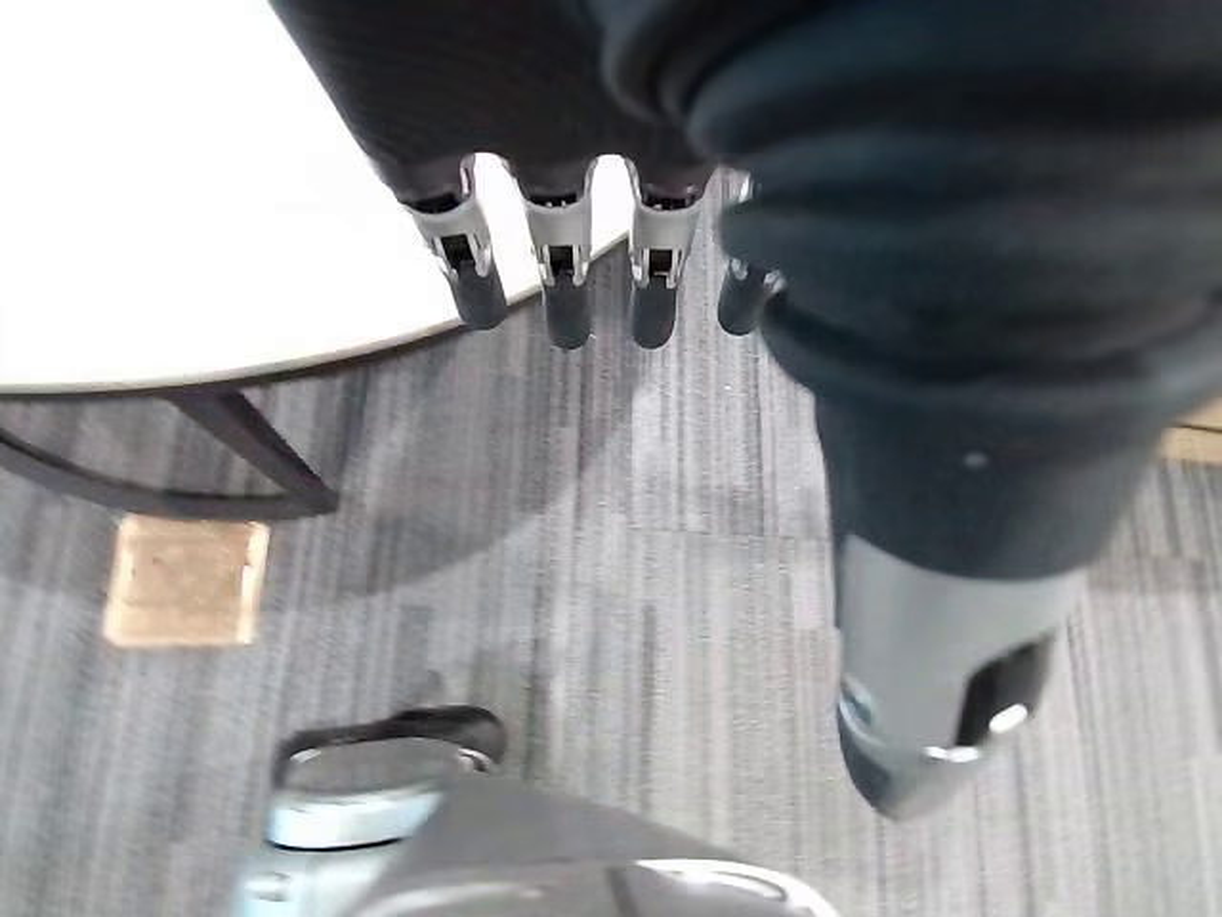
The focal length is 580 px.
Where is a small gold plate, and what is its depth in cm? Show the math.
Position in the image: (184, 577)
Endpoints: (182, 644), (190, 522)
Size in pixels = √((190 − 182)² + (644 − 522)²) = 122 px
True size ≈ 12.0 cm
Distance from the camera = focal length × true size / size in pixels = 580 × 12.0 / 122 = 57.0 cm
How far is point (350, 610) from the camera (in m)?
0.60
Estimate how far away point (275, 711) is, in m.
0.57
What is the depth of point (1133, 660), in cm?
77.5
